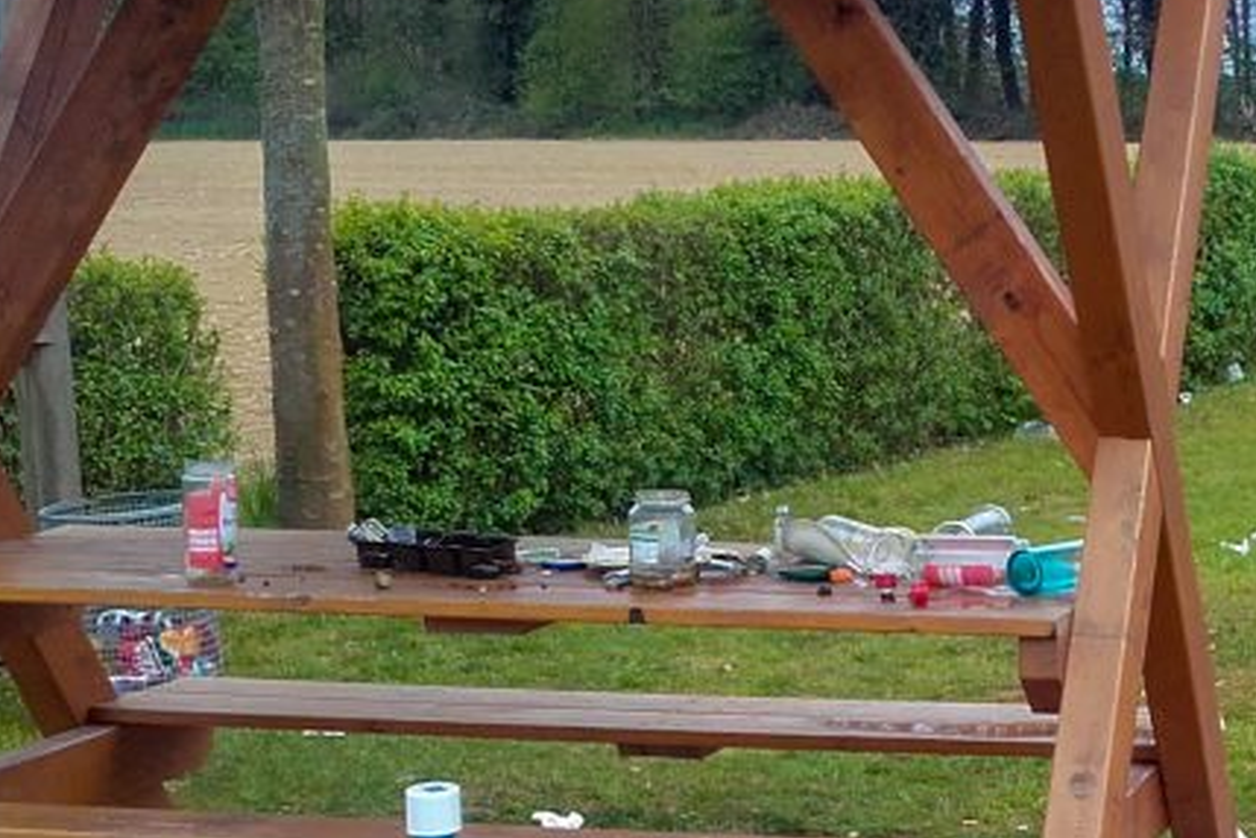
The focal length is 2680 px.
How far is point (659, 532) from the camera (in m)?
4.867
